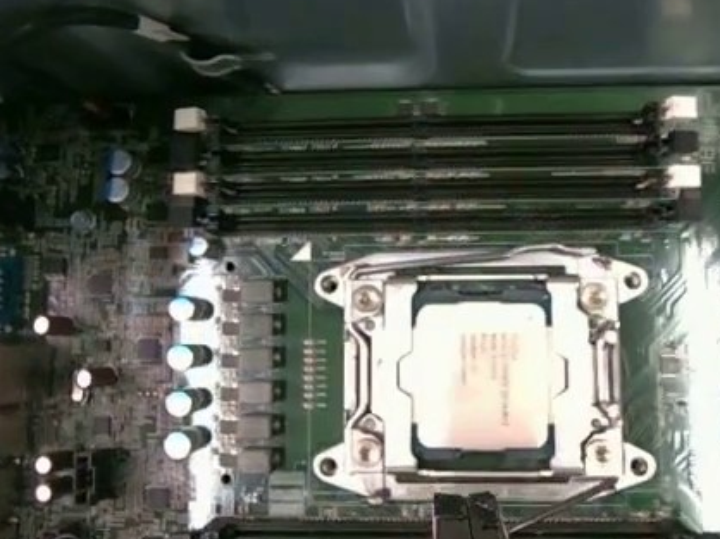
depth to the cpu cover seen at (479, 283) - 208 mm
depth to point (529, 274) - 205 mm
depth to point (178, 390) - 215 mm
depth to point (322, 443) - 214 mm
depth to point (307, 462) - 214 mm
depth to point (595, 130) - 207 mm
